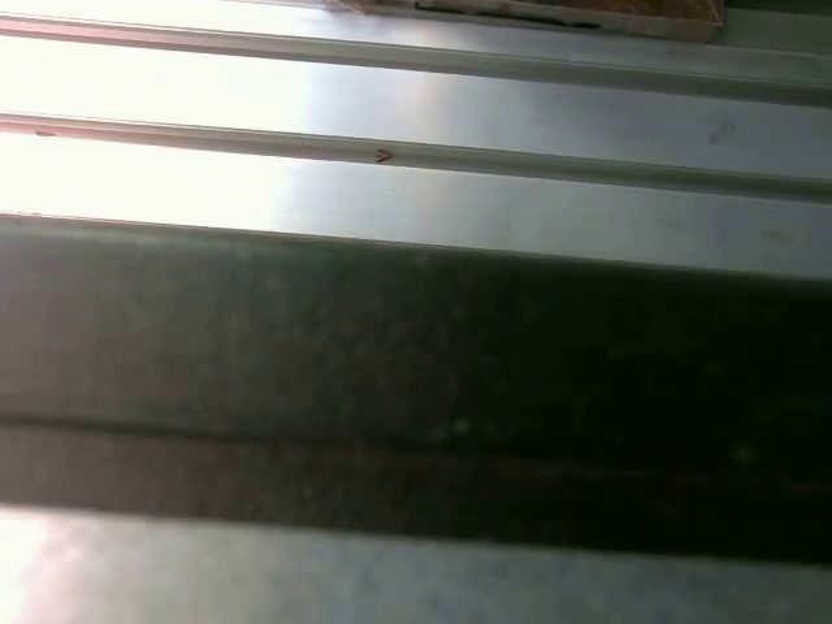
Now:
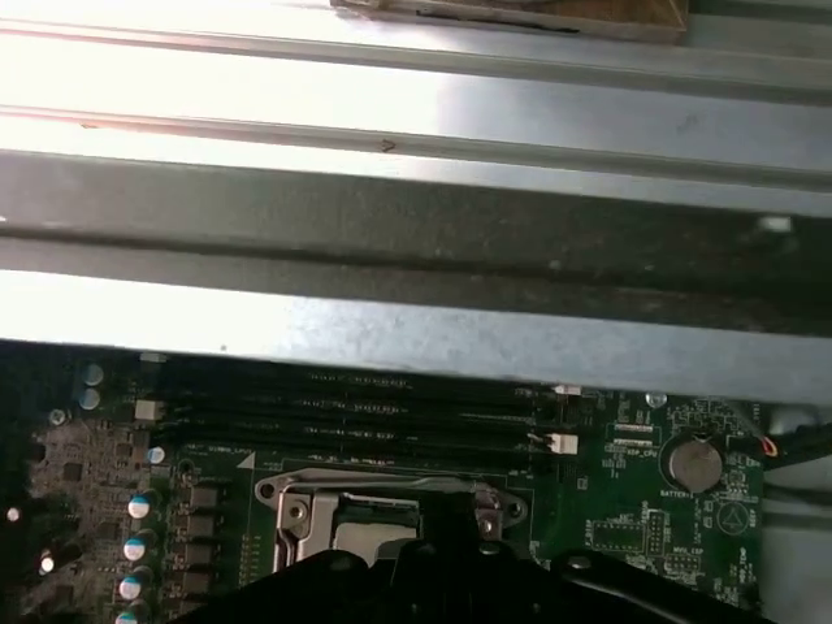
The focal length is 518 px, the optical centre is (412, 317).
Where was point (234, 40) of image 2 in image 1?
[209, 37]
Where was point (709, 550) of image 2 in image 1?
out of view
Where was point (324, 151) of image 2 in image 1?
[309, 161]
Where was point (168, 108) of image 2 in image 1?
[133, 113]
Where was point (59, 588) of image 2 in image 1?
out of view
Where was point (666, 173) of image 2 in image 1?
[697, 187]
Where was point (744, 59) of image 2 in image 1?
[785, 58]
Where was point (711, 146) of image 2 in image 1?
[749, 156]
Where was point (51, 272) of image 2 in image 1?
out of view
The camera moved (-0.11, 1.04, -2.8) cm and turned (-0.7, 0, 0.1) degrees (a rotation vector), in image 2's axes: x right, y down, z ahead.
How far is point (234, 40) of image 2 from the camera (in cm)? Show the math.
In image 1: (209, 37)
Lens distortion: small
Corrected for the turn = (209, 37) rotated by (0.7, 0, -0.1) degrees = (207, 29)
Shift in x = 207 - 234 = -27 px
Pixels from centre = 207 - 412 = -205 px
Depth = (focal length * move right - pixels from centre * move ahead) / shift = (518 * (-0.11) - (-205) * (-2.8)) / (-27) = (-56.98 - 574) / (-27) = -630.98 / (-27) = 23.4 cm
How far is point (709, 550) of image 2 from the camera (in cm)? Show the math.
In image 1: out of view, so can't triangulate
Depth ≈ 19.6 cm
